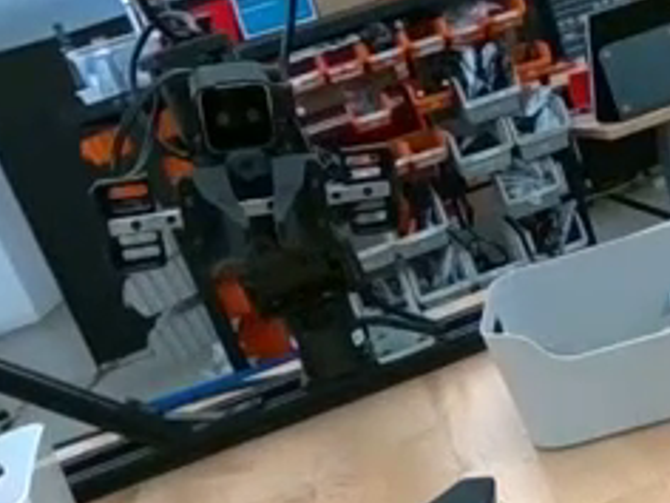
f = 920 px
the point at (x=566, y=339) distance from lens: 62.5 cm
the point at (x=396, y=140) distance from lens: 235.8 cm
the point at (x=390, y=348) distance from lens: 78.3 cm
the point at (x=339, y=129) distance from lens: 237.7 cm
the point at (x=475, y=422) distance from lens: 62.1 cm
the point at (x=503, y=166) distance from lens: 231.6 cm
